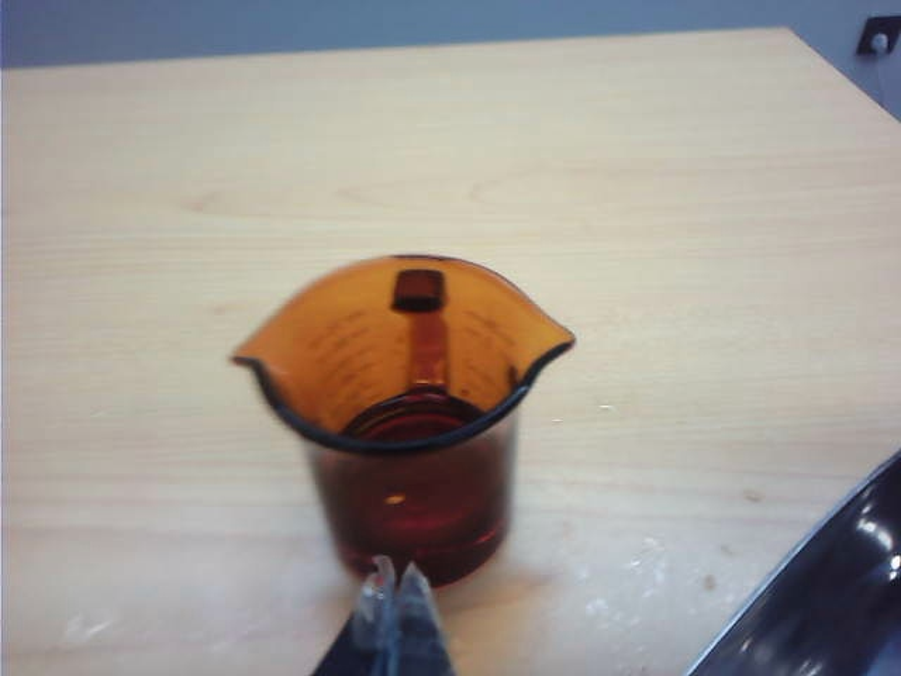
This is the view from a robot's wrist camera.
Measured only along the gripper's pointing direction, how far away from the fingertips is the shiny metal scoop at (824, 616)? Measure in millimeters. Roughly is fine.
Answer: 13 millimetres
Self-check: in my camera frame, up or down to aim at the shiny metal scoop at (824, 616)?
Options: up | down
Answer: down
Is the shiny metal scoop at (824, 616) left or right of the gripper, and by how much?
Options: right 76 millimetres | left 76 millimetres
Answer: right 76 millimetres
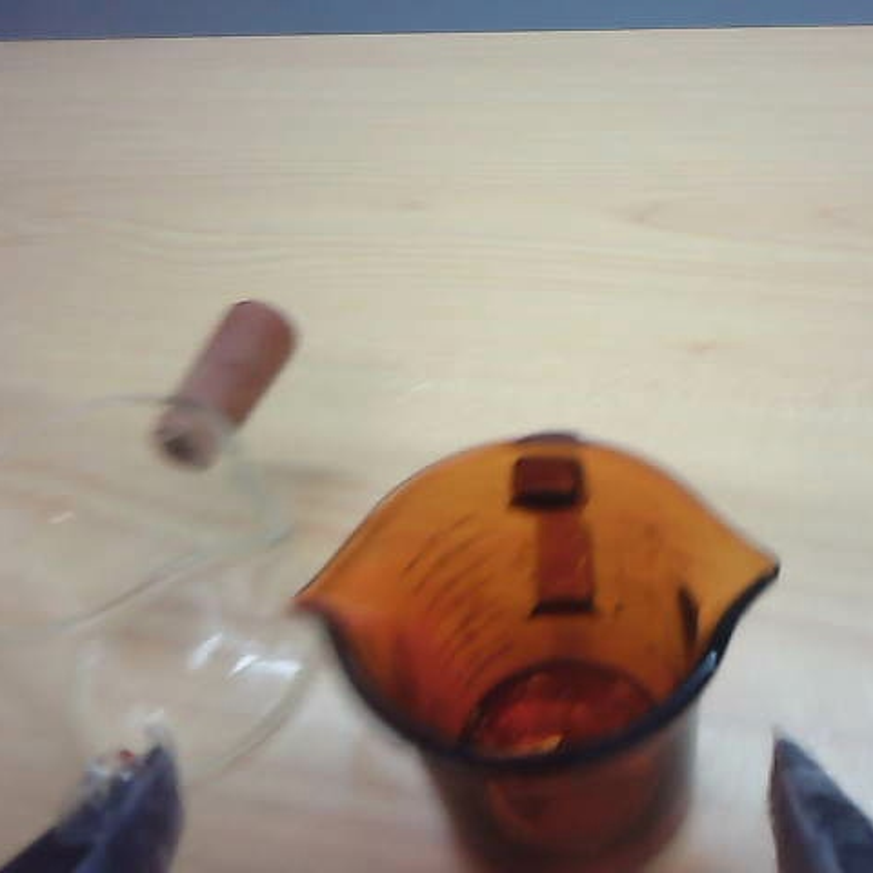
Measured only along the gripper's pointing direction, how far away from the fingertips is the amber cup at (531, 608)?
Options: 127 millimetres | 29 millimetres | 61 millimetres
Answer: 61 millimetres
Is the amber cup at (531, 608) left or right of the gripper, and by how much? Measure in millimeters. Roughly is fine.
Answer: right 4 millimetres
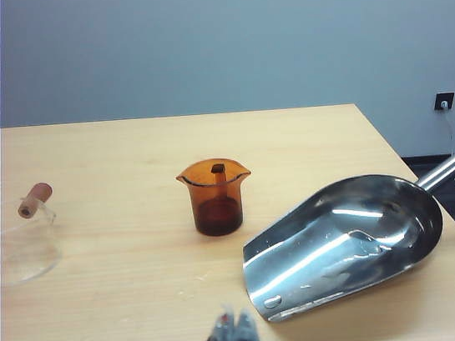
Measured only along the gripper's pointing direction, how far away from the fingertips is the amber cup at (221, 220)?
Options: 232 millimetres | 367 millimetres
Answer: 232 millimetres
Is the amber cup at (221, 220) left or right of the gripper, and by how much?
Options: right 46 millimetres | left 46 millimetres
Answer: left 46 millimetres
